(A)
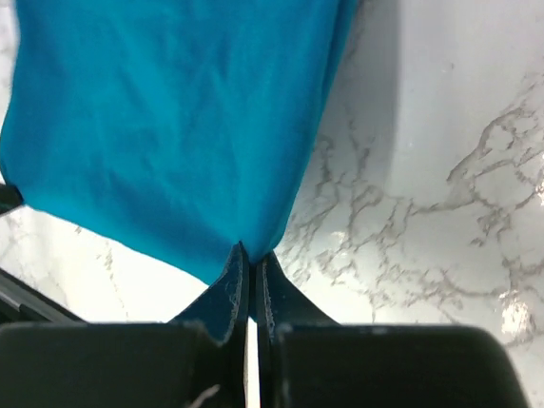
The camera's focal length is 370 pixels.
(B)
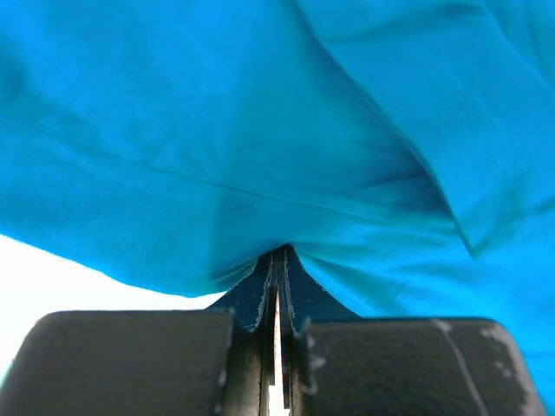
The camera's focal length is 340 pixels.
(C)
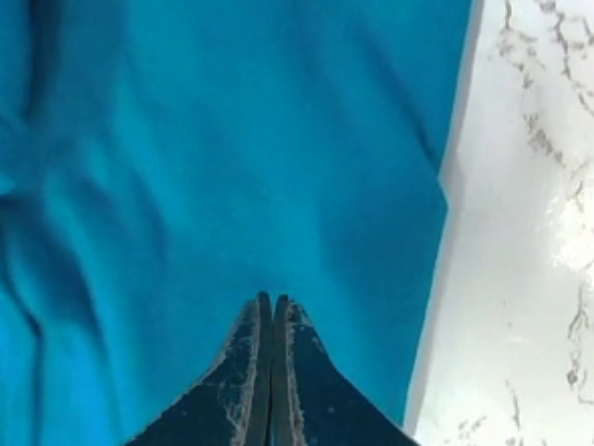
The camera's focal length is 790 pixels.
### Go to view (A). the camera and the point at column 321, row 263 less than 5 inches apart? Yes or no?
No.

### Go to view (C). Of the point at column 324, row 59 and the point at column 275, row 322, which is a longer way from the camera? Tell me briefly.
I think the point at column 324, row 59.

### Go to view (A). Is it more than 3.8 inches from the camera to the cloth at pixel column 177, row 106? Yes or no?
Yes.

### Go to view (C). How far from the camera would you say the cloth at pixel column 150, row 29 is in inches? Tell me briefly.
6.5 inches, roughly.

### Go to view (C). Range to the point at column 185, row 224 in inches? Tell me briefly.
That's 7.1 inches.

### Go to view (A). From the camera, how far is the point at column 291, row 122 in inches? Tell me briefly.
It's 5.9 inches away.

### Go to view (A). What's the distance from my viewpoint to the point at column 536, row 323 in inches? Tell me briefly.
Approximately 5.6 inches.

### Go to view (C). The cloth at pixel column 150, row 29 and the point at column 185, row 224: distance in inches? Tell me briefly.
They're about 1.7 inches apart.

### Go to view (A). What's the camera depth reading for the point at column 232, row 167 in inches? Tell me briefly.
The point at column 232, row 167 sits about 6.8 inches away.

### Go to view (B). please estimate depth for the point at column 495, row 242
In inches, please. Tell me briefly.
I'd estimate 5.6 inches.

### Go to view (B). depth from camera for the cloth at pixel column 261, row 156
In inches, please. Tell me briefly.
The cloth at pixel column 261, row 156 sits about 4.9 inches away.

